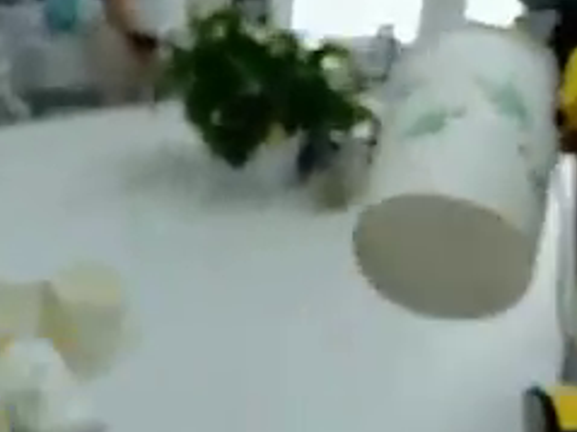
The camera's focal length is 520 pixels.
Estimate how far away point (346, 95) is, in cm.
85.1
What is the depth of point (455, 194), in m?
0.116
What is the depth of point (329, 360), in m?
0.489
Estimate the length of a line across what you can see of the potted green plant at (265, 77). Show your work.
Real span: about 29.6 cm
Opposite edges: (184, 103), (348, 51)
Span in pixels = sqrt((348 - 184)^2 + (103 - 51)^2) = 172 px
